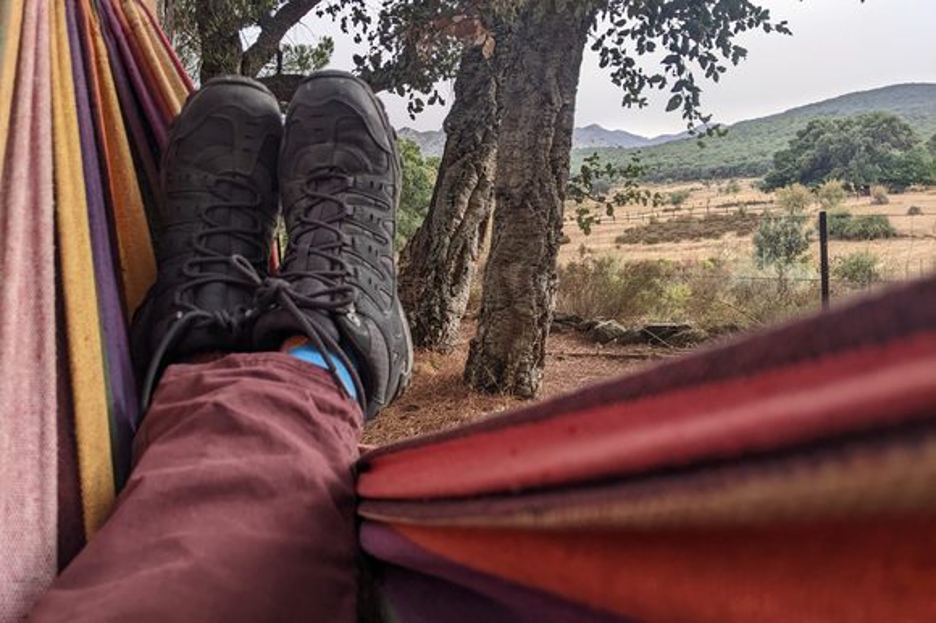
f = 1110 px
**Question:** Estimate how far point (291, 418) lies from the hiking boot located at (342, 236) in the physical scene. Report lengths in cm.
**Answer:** ~19.1 centimeters

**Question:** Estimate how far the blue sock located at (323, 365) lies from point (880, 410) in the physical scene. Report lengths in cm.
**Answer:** ~38.6 centimeters

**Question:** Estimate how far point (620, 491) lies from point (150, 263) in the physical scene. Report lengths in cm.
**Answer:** ~43.0 centimeters

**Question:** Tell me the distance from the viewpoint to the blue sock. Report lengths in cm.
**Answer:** ~80.8 centimeters

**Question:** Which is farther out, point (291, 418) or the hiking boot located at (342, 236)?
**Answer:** the hiking boot located at (342, 236)

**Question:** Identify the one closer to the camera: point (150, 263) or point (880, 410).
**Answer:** point (880, 410)

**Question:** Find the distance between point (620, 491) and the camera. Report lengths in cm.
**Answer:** ~64.9 centimeters

